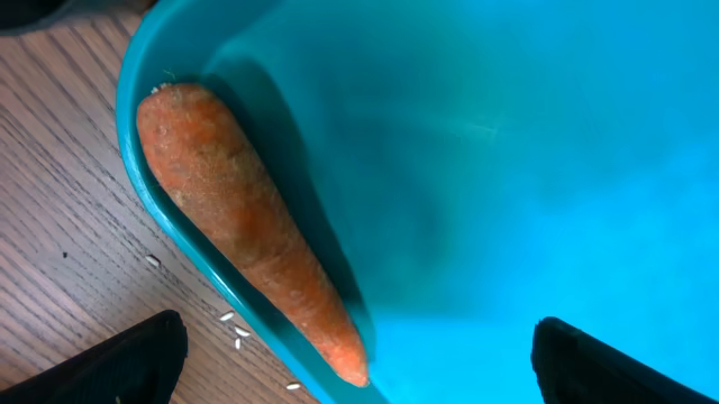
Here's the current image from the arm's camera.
the carrot at pixel <248, 225> left-right relation to gripper: Left.
the carrot at pixel <248, 225> z distance from camera: 0.105 meters.
